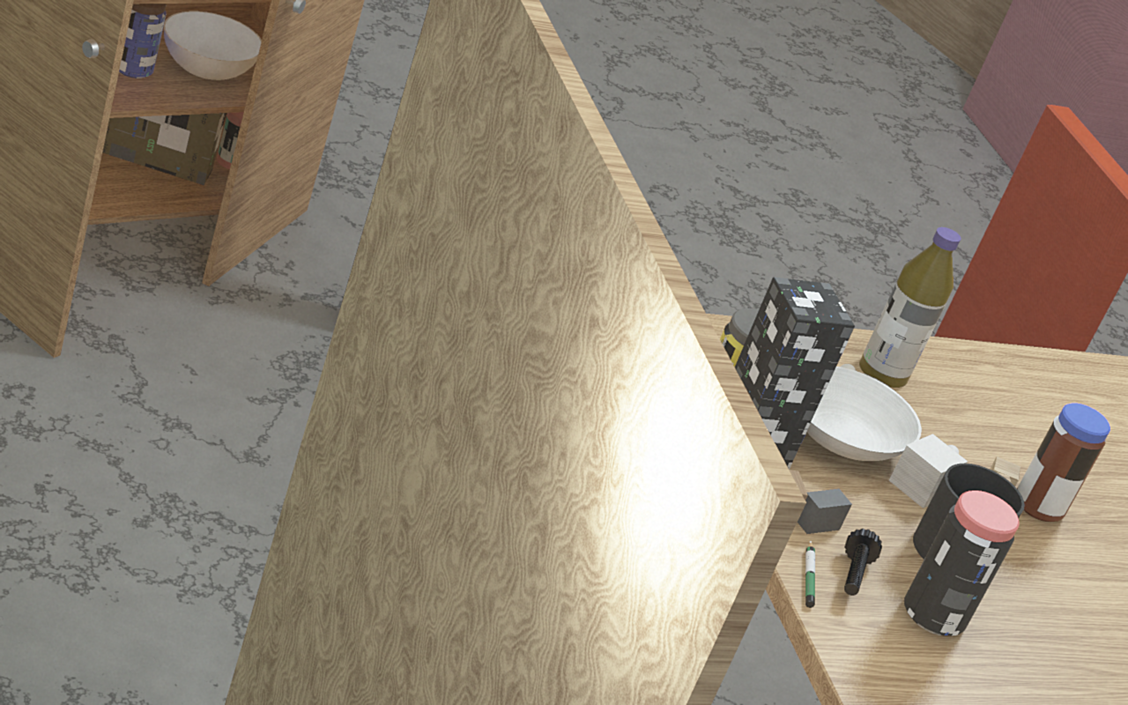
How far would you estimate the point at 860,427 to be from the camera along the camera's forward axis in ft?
7.832

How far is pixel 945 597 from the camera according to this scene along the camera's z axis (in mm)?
2082

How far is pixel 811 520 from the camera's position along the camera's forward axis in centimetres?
218.2

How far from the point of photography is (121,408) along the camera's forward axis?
3288mm

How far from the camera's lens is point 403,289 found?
2.158 meters

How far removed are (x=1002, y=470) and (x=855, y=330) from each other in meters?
0.308

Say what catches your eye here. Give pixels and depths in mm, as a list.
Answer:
- bolt (860, 555): 2141 mm
- box (793, 357): 2173 mm

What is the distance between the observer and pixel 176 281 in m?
3.623

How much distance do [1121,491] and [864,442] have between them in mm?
339

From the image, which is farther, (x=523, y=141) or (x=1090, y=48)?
(x=1090, y=48)

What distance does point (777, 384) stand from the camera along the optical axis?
2.191 m

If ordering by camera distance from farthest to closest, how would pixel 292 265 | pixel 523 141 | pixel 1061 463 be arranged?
1. pixel 292 265
2. pixel 1061 463
3. pixel 523 141

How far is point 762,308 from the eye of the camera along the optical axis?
2.216m

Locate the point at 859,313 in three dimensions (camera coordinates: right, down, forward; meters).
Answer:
(0.613, -0.081, 4.273)

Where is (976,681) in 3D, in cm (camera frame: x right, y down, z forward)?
(41.5, 33.1, 207.0)

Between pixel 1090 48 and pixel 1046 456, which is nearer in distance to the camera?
pixel 1046 456

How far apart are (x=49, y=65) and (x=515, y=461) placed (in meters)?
1.603

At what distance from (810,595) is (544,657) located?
17.80 inches
